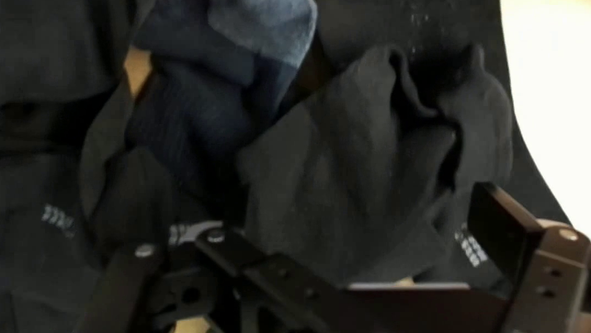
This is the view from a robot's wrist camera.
Measured from the camera, the surface at column 13, row 225 is 0.217m away.
In camera coordinates, the surface at column 225, row 13 has a depth of 0.186m.
The surface at column 526, row 67 has a depth from the camera of 0.197m.
The surface at column 490, row 90 has a depth from the camera of 0.180m.
As the crow flies, the surface at column 13, row 225 to the surface at column 413, row 11 is 0.236m.
In this image, the depth of the surface at column 413, row 11 is roughly 0.190m.
